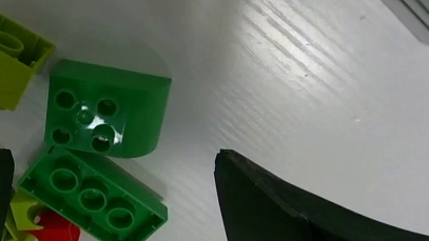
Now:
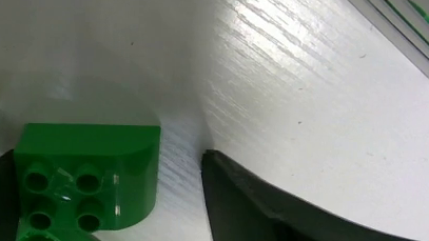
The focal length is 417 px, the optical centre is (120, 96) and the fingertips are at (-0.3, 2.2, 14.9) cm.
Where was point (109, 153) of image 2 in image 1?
[125, 86]
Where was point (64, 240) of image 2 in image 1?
[84, 159]
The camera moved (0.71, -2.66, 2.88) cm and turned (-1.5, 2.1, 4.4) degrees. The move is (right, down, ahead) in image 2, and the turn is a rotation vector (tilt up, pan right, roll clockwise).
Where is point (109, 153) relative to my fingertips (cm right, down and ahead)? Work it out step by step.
Same point in image 1: (125, 86)
Lens distortion: small
Without the rotation = (125, 86) rotated by (1.5, -2.1, -4.4) degrees = (109, 75)
Disparity in y = 75 - 153 = -78 px
Pixels from centre = 75 - 96 = -21 px
Depth = (focal length * move down - pixels from centre * move ahead) / disparity = (417 * (-2.66) - (-21) * 2.88) / (-78) = (-1109.22 - (-60.48)) / (-78) = -1048.74 / (-78) = 13.4 cm
Right of the camera = (x - centre x) * depth / focal length = (109 - 120) * 13.4 / 417 = -0.4 cm
Down from the camera = (y - centre y) * depth / focal length = (153 - 96) * 13.4 / 417 = 1.8 cm
From the fingertips = (right, down, depth) - fingertips = (-0.4, 1.8, 13.4) - (-0.3, 2.2, 14.9) = (-0.1, -0.4, -1.5) cm
Would the fingertips close on that exact spot? maybe
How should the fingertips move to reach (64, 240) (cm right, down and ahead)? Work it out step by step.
Same point in image 1: (84, 159)
Lens distortion: small
Without the rotation = (84, 159) rotated by (1.5, -2.1, -4.4) degrees = (73, 151)
Disparity in y = 151 - 240 = -89 px
Pixels from centre = 151 - 96 = 55 px
Depth = (focal length * move down - pixels from centre * move ahead) / disparity = (417 * (-2.66) - 55 * 2.88) / (-89) = (-1109.22 - 158.4) / (-89) = -1267.62 / (-89) = 14.2 cm
Right of the camera = (x - centre x) * depth / focal length = (64 - 120) * 14.2 / 417 = -1.9 cm
Down from the camera = (y - centre y) * depth / focal length = (240 - 96) * 14.2 / 417 = 4.9 cm
From the fingertips = (right, down, depth) - fingertips = (-1.9, 4.9, 14.2) - (-0.3, 2.2, 14.9) = (-1.6, 2.7, -0.7) cm
Would the fingertips close on that exact spot? maybe
